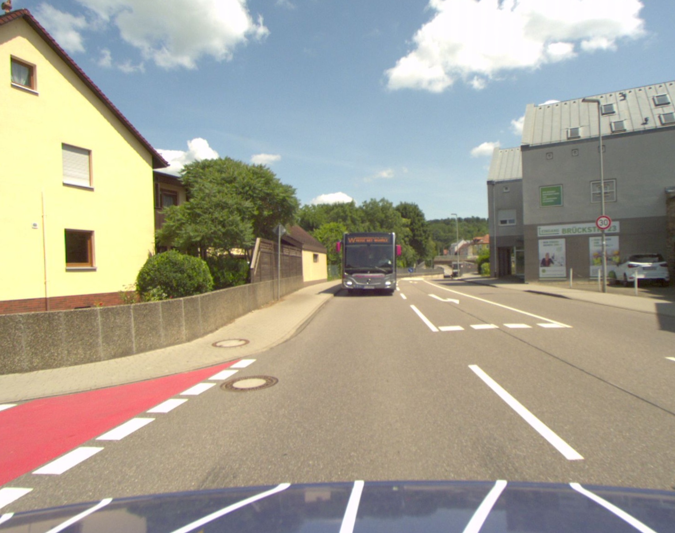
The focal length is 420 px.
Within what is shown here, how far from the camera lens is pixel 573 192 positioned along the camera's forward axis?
950 inches

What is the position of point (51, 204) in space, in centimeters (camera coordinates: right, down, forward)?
(-863, -187, 1332)

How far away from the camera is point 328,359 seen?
7666 millimetres

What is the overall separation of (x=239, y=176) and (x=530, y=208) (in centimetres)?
1857

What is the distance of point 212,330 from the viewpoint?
985 centimetres

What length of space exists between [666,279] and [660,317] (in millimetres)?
9730

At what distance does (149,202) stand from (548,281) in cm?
2200

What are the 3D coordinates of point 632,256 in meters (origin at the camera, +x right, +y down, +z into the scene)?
(16.65, -0.54, 22.71)

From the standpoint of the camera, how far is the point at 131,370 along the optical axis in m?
7.49

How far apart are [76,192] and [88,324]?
27.5ft

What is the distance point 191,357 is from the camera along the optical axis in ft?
27.0

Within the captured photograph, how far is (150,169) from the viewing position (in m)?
16.8

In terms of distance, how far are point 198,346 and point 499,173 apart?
3469cm

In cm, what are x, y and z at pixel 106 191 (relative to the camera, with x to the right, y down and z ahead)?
(-790, -257, 1501)

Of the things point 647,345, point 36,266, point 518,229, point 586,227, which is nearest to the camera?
point 647,345

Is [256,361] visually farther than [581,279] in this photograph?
No

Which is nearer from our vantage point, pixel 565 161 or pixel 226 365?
pixel 226 365

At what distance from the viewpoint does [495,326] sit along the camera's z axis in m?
10.2

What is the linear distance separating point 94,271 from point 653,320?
1685cm

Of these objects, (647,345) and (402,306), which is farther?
(402,306)

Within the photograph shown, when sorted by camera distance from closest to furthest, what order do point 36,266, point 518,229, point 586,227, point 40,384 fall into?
point 40,384
point 36,266
point 586,227
point 518,229

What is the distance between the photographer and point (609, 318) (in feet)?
36.0

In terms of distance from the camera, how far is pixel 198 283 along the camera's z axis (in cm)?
1131
